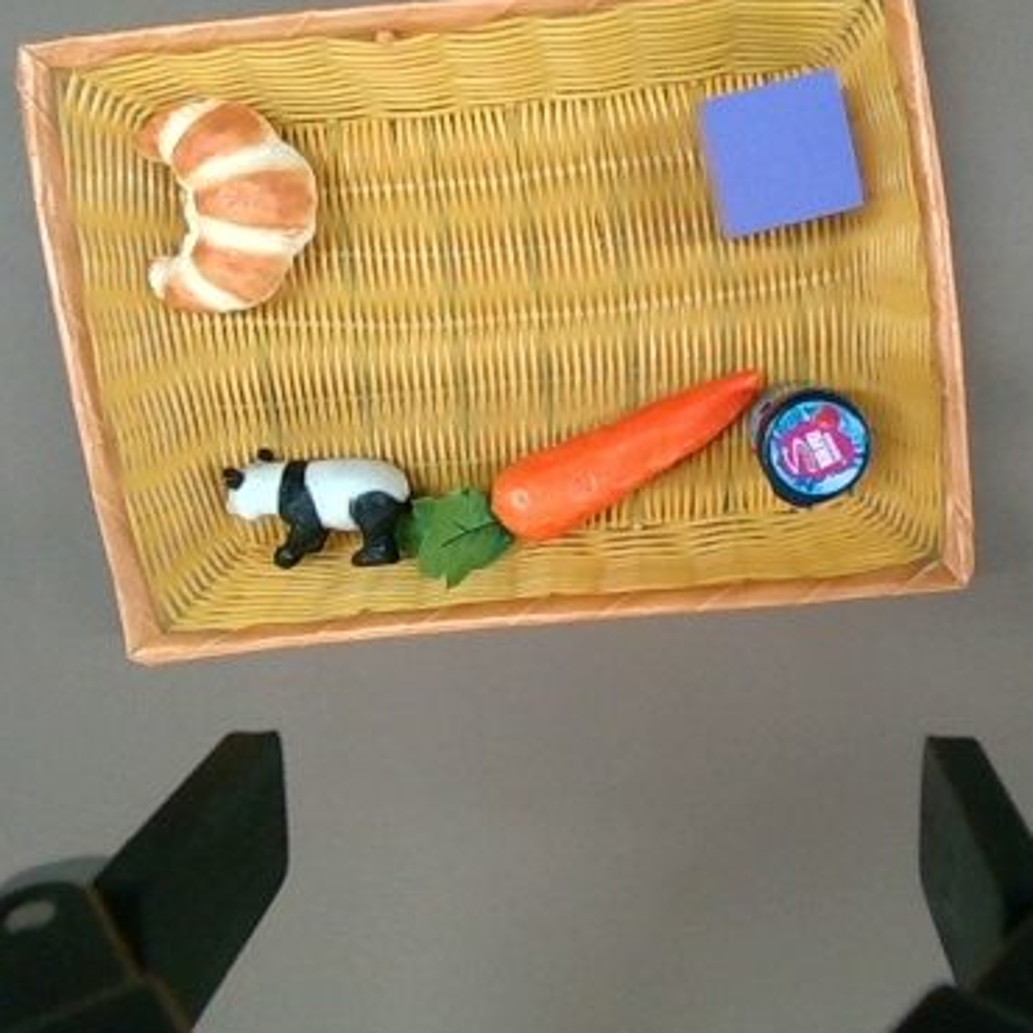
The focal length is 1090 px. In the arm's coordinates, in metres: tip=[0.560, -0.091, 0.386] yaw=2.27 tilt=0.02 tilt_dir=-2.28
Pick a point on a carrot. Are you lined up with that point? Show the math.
Carrot: at (545, 492)
Where the gripper would land: (652, 467)
Gap right in the image: about -0.050 m
Gap up in the image: about -0.010 m
Image right, in the arm's axes = (cos(yaw), sin(yaw)) = (cos(2.27), sin(2.27)) = (-0.644, 0.765)
Image up, in the arm's axes = (-sin(yaw), cos(yaw)) = (-0.765, -0.644)
Move = gap right * image right + gap up * image up = -0.050 * (-0.644, 0.765) + (-0.010) * (-0.765, -0.644) = (0.040, -0.032) m
New position = tip + move = (0.560, -0.091) + (0.040, -0.032) = (0.600, -0.123) m
Distance to move = sqrt(0.040^2 + (-0.032)^2) = 0.051 m
Lined up (within 0.02 m)? 0.051 >= 0.02, so no
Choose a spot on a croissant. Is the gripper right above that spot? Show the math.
Croissant: at (249, 182)
Where the gripper would land: (652, 467)
Gap right in the image: about -0.179 m
Gap up in the image: about 0.136 m
Image right, in the arm's axes = (cos(yaw), sin(yaw)) = (cos(2.27), sin(2.27)) = (-0.644, 0.765)
Image up, in the arm's axes = (-sin(yaw), cos(yaw)) = (-0.765, -0.644)
Move = gap right * image right + gap up * image up = -0.179 * (-0.644, 0.765) + 0.136 * (-0.765, -0.644) = (0.011, -0.225) m
New position = tip + move = (0.560, -0.091) + (0.011, -0.225) = (0.571, -0.316) m
Distance to move = sqrt(0.011^2 + (-0.225)^2) = 0.225 m
Lined up (within 0.02 m)? 0.225 >= 0.02, so no
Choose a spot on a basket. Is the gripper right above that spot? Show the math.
Basket: at (515, 275)
Where the gripper would land: (652, 467)
Gap right in the image: about -0.067 m
Gap up in the image: about 0.094 m
Image right, in the arm's axes = (cos(yaw), sin(yaw)) = (cos(2.27), sin(2.27)) = (-0.644, 0.765)
Image up, in the arm's axes = (-sin(yaw), cos(yaw)) = (-0.765, -0.644)
Move = gap right * image right + gap up * image up = -0.067 * (-0.644, 0.765) + 0.094 * (-0.765, -0.644) = (-0.029, -0.112) m
New position = tip + move = (0.560, -0.091) + (-0.029, -0.112) = (0.531, -0.203) m
Distance to move = sqrt((-0.029)^2 + (-0.112)^2) = 0.116 m
Lined up (within 0.02 m)? 0.116 >= 0.02, so no
